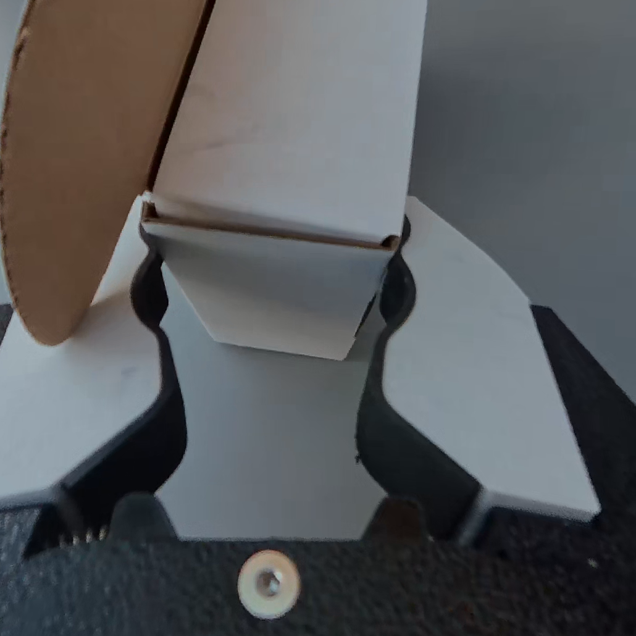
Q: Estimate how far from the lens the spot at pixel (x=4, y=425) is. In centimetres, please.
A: Around 6.8 cm
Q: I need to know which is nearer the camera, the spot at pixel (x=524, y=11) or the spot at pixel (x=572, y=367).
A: The spot at pixel (x=572, y=367)
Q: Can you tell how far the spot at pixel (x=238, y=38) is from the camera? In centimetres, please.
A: Around 10.5 cm
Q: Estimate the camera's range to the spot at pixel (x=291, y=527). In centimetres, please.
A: Around 18.2 cm
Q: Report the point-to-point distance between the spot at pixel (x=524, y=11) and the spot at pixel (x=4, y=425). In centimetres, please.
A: Around 28.2 cm
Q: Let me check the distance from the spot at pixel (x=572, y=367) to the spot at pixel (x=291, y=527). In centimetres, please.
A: Around 12.7 cm
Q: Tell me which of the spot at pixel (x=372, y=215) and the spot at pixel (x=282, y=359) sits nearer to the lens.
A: The spot at pixel (x=372, y=215)
